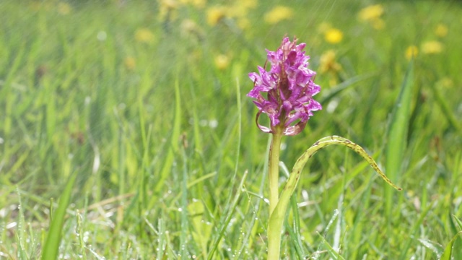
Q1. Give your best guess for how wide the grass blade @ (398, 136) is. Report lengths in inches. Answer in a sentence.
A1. The estimated width of the grass blade @ (398, 136) is 0.4 inches.

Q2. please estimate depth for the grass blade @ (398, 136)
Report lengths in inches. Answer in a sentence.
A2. The grass blade @ (398, 136) sits 25.9 inches from the camera.

